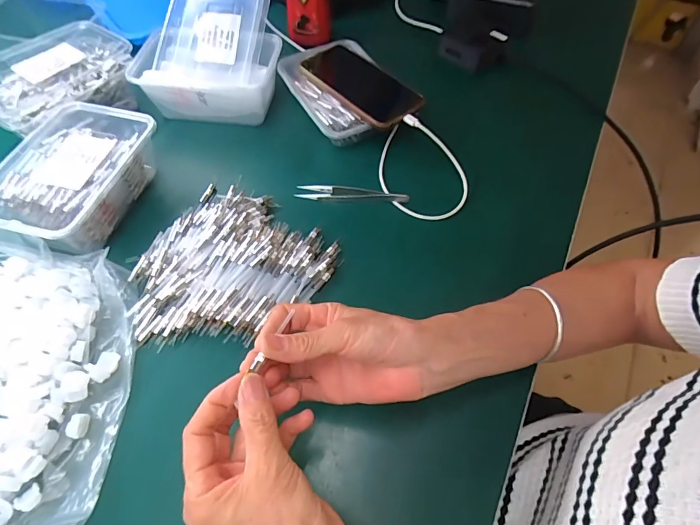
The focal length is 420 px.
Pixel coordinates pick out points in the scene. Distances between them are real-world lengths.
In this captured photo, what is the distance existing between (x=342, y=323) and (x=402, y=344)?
0.139 ft

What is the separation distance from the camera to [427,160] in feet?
1.647

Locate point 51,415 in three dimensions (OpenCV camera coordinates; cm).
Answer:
(-24.1, 12.4, 33.4)

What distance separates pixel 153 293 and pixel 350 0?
0.577m

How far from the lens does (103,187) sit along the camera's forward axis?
410 millimetres

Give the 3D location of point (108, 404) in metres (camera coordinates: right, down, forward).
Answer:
(-0.204, 0.120, 0.351)

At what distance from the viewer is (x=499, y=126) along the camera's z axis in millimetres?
672

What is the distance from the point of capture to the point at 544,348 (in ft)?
1.064

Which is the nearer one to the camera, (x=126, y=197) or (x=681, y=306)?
(x=681, y=306)

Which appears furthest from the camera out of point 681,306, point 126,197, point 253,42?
point 253,42

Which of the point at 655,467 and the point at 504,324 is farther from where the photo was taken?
the point at 504,324

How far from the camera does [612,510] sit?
0.784 ft

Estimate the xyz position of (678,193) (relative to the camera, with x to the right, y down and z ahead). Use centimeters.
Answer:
(131.0, -27.2, 167.3)

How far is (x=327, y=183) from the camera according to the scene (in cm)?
56.3

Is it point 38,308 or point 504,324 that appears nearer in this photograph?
point 504,324

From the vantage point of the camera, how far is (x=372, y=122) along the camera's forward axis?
19.04 inches

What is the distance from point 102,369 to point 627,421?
0.407m

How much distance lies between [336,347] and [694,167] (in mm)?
1951

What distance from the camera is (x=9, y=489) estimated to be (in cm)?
30.2

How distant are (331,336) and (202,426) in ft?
0.311

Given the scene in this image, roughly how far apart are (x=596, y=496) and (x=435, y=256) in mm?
255

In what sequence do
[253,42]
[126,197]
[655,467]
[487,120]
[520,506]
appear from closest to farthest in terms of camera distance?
[655,467] < [520,506] < [126,197] < [253,42] < [487,120]

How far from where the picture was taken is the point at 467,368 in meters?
0.303
